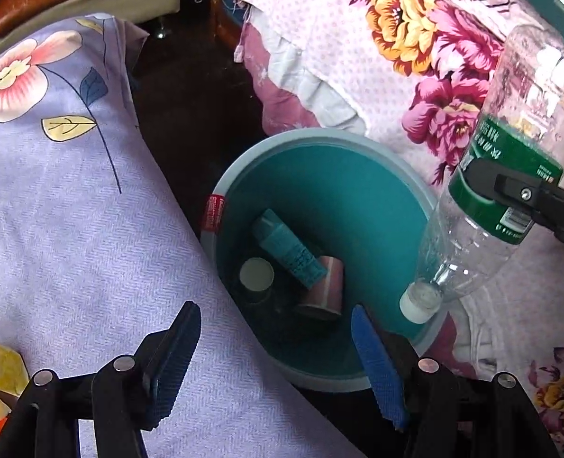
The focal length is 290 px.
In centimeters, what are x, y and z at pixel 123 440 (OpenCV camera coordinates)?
(-3.4, 4.6, 4.3)

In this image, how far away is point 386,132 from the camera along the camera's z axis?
326mm

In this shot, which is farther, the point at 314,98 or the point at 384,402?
the point at 314,98

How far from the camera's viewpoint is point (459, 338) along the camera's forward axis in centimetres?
38.8

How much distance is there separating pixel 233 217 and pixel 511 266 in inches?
12.73

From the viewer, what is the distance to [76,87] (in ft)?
0.575

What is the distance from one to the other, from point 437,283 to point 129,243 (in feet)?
0.648

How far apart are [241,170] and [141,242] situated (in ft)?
0.369

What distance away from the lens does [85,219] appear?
5.87 inches

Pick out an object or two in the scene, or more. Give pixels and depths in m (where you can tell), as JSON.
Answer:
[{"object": "teal tube", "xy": [289, 250], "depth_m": 0.342}, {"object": "teal waste bin", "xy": [330, 178], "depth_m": 0.330}, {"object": "pink flowered quilt", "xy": [401, 46], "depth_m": 0.260}, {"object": "clear plastic water bottle", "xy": [533, 107]}, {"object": "white-lidded jar", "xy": [257, 273]}, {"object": "purple flowered sheet", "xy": [45, 212], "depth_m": 0.143}]

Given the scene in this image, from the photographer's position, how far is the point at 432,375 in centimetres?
6.7

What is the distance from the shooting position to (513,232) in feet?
0.405

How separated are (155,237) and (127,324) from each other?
2.05 inches

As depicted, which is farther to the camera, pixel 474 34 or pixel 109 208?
pixel 474 34

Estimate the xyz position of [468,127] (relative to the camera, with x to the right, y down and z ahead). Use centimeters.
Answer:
(19.3, -10.6, 24.3)

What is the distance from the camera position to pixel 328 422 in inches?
6.56

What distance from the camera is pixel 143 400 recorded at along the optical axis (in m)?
0.062

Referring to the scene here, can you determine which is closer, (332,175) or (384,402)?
(384,402)
